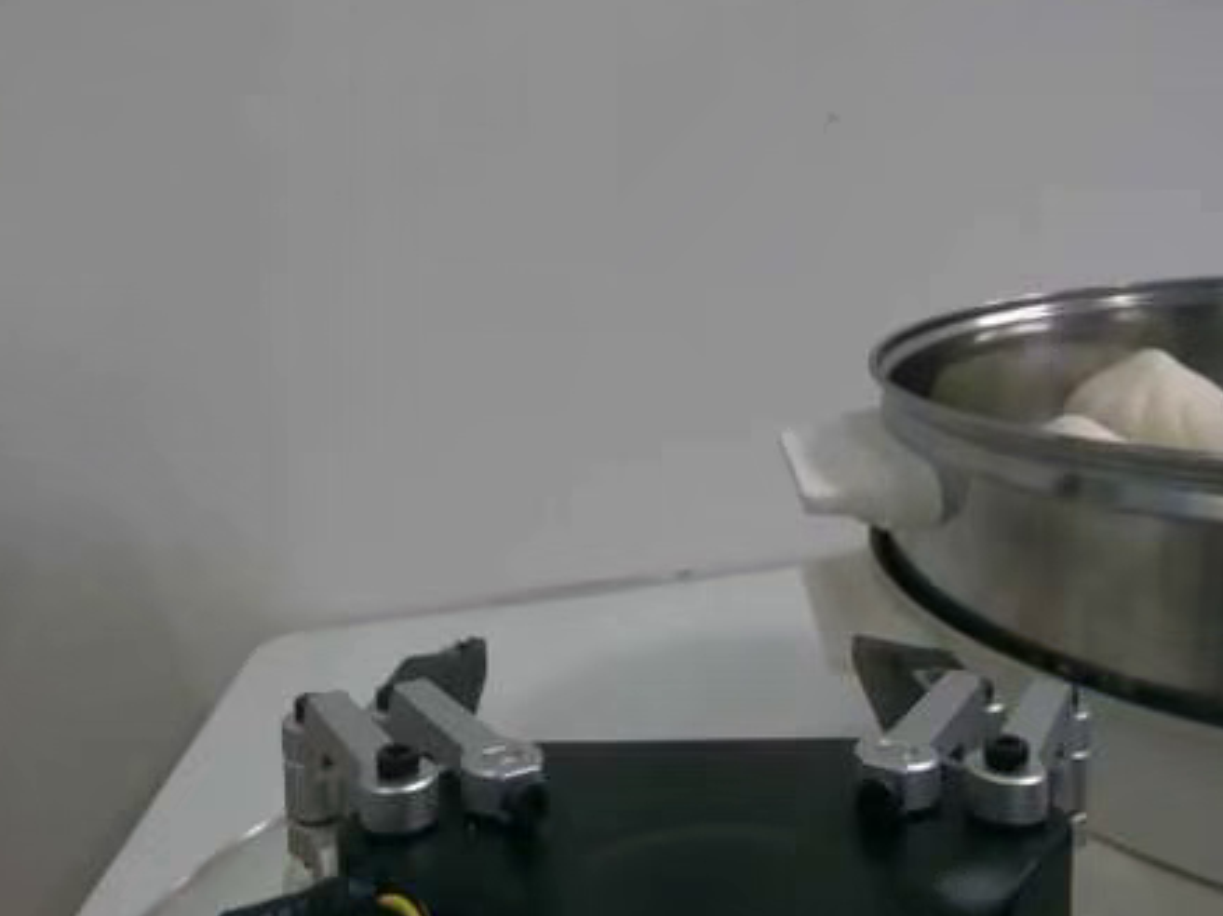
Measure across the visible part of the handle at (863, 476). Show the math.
Real size: about 4.1 cm
Endpoints: (801, 494), (922, 460)
Apparent size = sqrt((922 - 801)^2 + (494 - 460)^2) = 126 px
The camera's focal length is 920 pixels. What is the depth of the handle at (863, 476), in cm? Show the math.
Depth = focal length * real size / apparent size = 920 * 4.1 / 126 = 29.9 cm
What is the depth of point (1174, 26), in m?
0.622
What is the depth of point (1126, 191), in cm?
65.2
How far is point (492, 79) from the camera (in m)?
0.603
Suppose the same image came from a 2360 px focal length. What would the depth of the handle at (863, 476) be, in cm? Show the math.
Depth = focal length * real size / apparent size = 2360 * 4.1 / 126 = 76.8 cm
